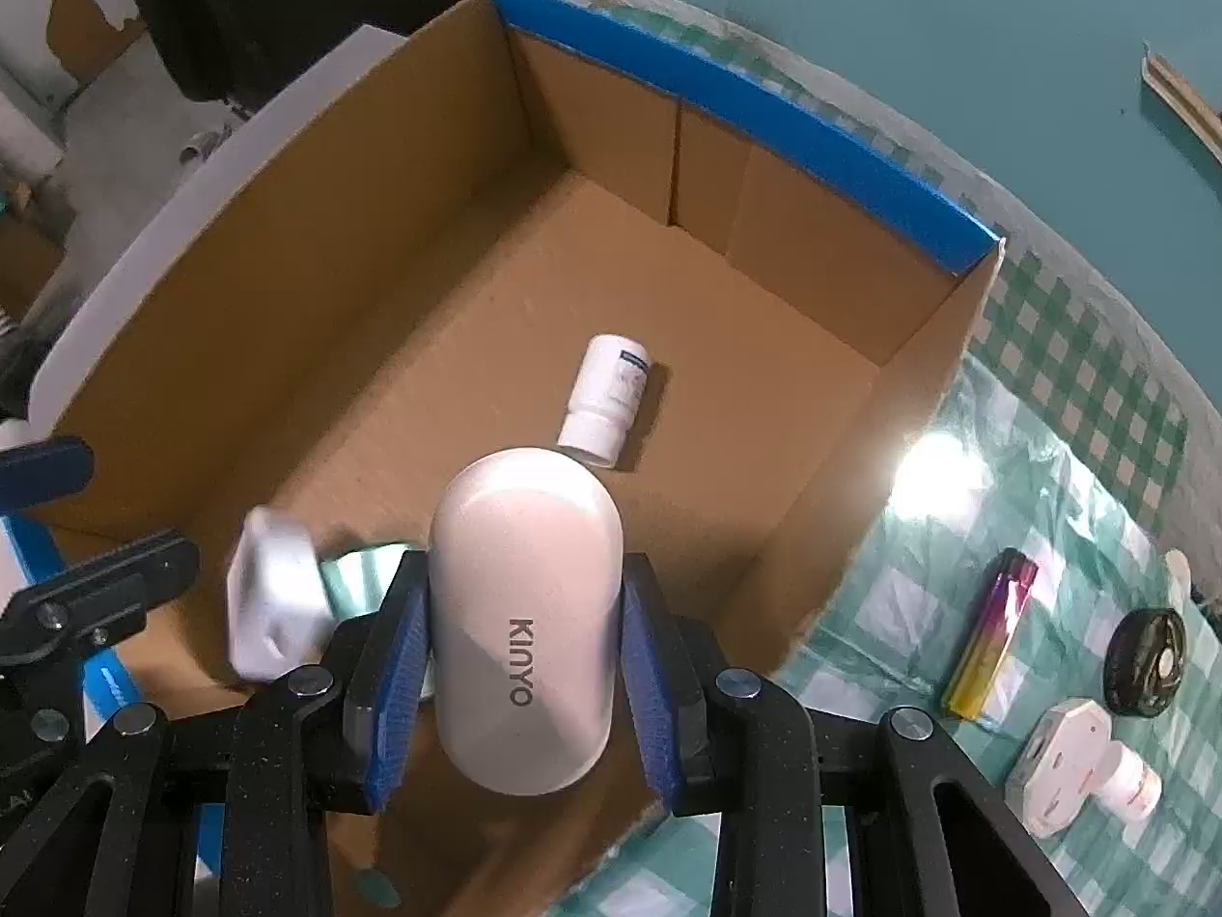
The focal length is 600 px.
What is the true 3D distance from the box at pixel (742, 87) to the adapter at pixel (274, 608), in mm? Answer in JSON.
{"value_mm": 239}
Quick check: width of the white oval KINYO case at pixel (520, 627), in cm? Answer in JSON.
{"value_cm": 3.4}
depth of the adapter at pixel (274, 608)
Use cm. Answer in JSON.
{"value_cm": 18.6}
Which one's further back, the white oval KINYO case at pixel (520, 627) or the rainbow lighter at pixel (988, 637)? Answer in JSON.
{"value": "rainbow lighter"}
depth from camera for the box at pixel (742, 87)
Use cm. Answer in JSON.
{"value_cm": 16.8}
